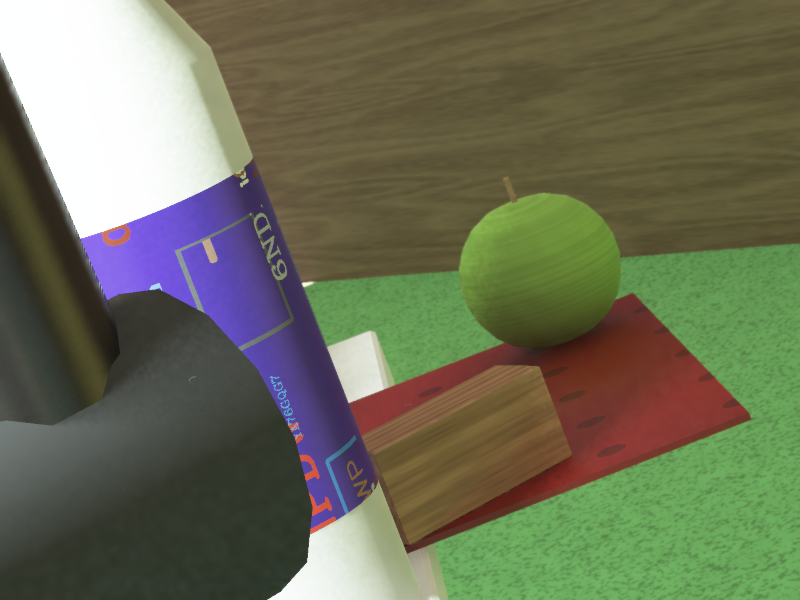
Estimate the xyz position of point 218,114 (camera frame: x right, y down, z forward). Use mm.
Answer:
(-55, -56, 968)

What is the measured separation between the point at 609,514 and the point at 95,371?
9.722 feet

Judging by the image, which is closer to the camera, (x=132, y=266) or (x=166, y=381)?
(x=166, y=381)

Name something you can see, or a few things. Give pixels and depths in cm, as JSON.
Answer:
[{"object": "block", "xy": [466, 448], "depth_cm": 107.6}]

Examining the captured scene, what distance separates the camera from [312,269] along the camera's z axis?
575.8 cm

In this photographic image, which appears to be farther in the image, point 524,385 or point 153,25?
point 524,385

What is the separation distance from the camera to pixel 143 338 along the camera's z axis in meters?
0.784

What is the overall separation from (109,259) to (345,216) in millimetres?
4645

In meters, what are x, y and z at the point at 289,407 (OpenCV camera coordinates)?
(-0.034, 0.033, 0.972)

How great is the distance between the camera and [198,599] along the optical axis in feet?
2.548

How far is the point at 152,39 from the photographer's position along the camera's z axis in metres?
0.957

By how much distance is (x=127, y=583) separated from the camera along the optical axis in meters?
0.757

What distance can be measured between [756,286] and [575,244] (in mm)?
3303

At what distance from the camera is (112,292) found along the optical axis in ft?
3.145

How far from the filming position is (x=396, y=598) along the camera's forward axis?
0.995 meters

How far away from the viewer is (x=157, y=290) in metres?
0.803

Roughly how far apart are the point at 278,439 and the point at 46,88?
20.8 cm

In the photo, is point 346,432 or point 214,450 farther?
point 346,432
